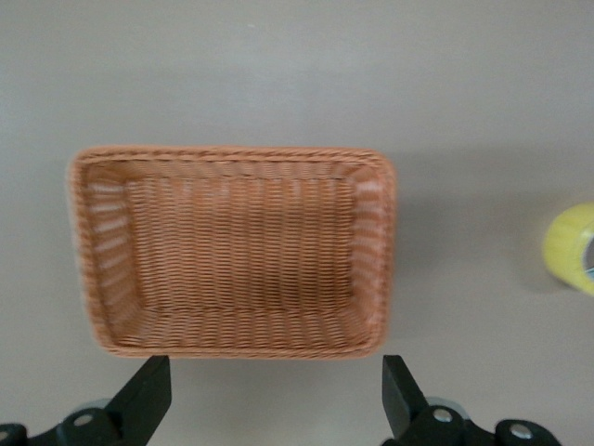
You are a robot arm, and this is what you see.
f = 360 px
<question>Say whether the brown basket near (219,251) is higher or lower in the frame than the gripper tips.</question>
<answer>Higher.</answer>
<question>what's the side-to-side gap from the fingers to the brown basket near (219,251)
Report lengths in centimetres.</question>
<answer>9.1 centimetres left.</answer>
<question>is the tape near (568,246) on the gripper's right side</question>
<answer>yes</answer>
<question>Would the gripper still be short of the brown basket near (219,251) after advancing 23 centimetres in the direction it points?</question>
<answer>yes</answer>
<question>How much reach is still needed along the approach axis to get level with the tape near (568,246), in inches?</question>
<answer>Roughly 10.5 inches.</answer>
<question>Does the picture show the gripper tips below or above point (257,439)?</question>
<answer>Above.</answer>
